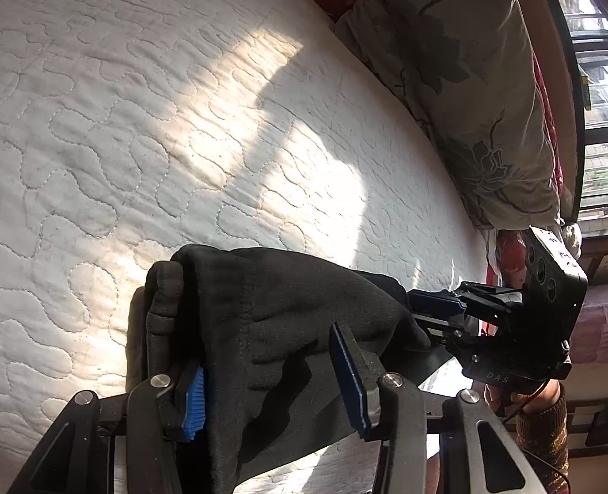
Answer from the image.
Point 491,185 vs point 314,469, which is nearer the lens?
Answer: point 314,469
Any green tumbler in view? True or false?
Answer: False.
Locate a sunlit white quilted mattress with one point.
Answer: 112,136
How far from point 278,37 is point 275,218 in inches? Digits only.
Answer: 6.6
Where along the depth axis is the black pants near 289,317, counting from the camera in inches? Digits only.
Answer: 5.1
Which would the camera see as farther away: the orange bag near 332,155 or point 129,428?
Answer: Not in the image.
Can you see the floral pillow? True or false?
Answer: True.
